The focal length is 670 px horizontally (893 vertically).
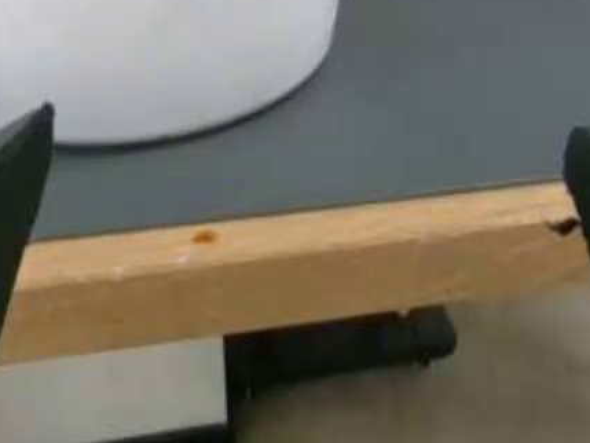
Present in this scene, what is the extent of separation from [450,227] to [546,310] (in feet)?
4.318

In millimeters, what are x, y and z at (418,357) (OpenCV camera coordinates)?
(232, 190, 1308)

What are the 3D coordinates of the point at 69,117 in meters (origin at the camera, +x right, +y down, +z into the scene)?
(-0.086, -0.030, 0.248)

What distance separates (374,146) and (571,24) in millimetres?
152

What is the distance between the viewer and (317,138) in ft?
0.878

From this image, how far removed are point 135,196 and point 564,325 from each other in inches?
52.82

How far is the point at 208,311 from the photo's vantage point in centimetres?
23.0

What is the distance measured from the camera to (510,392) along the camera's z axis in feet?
4.219

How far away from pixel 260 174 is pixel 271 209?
0.019 meters

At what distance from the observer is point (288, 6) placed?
26.5cm

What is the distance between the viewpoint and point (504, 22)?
0.351 m

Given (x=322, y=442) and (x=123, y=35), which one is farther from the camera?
(x=322, y=442)

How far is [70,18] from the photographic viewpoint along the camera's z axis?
0.747 ft

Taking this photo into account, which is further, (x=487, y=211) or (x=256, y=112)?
(x=256, y=112)

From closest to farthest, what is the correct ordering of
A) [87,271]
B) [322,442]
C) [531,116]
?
1. [87,271]
2. [531,116]
3. [322,442]

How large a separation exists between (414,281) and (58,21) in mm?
143

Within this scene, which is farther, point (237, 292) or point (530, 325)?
point (530, 325)

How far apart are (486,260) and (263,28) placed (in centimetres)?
10.6

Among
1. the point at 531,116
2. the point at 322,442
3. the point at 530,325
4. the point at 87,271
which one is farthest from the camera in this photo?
the point at 530,325

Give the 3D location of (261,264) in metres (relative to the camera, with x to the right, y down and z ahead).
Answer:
(-0.011, 0.010, 0.227)

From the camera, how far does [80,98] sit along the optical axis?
24.3 centimetres

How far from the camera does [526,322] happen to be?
56.10 inches

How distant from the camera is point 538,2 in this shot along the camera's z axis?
37.3 cm
